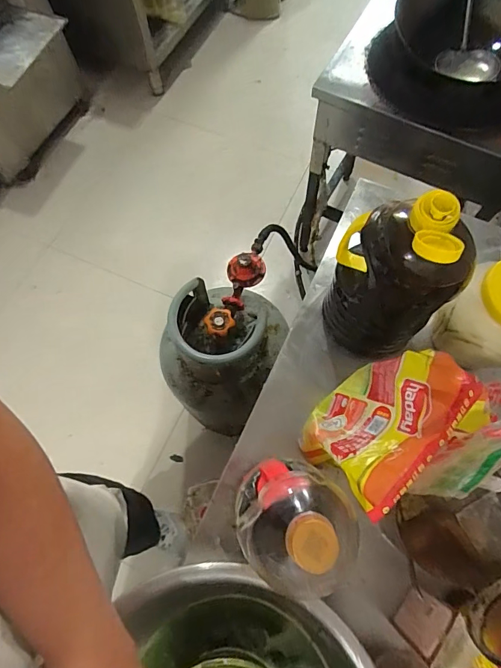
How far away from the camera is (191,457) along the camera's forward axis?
1.32 meters

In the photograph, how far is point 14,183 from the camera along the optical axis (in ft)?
4.59

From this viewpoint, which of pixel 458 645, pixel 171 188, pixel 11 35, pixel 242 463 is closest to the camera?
pixel 458 645

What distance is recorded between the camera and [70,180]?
1.46 meters

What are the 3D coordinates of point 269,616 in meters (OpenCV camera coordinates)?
(0.024, 0.348, 0.548)

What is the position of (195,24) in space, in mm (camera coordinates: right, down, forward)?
(-176, -987, 1242)

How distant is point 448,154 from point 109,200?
1162 mm

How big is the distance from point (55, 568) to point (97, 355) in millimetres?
1136

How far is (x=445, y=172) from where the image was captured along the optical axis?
2.759 feet

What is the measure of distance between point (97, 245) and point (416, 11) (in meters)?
1.16

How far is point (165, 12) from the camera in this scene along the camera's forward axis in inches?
45.05

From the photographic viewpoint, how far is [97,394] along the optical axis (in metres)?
1.39

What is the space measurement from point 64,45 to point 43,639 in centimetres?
144.5

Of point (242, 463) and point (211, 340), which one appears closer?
point (242, 463)

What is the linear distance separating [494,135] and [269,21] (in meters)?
0.97

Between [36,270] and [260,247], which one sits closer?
[260,247]

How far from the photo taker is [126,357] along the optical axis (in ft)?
4.66

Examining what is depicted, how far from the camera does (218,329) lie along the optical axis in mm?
786

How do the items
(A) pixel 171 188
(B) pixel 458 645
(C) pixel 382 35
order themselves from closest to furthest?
(B) pixel 458 645, (C) pixel 382 35, (A) pixel 171 188

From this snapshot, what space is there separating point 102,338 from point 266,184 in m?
0.80

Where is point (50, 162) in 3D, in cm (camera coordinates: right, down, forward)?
(-70.2, -60.6, 142.1)

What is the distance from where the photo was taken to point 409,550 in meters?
0.51
